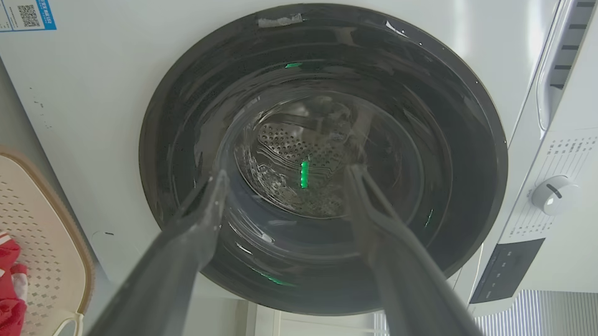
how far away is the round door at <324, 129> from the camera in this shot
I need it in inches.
18 in.
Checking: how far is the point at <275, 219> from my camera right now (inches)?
22 in.
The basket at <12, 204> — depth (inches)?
15 in.
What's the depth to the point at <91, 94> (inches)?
17 in.
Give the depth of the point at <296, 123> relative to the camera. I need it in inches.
17 in.
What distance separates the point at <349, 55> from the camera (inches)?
13 in.
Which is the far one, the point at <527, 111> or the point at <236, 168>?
The point at <236, 168>.
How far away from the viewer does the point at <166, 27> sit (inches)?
14 in.
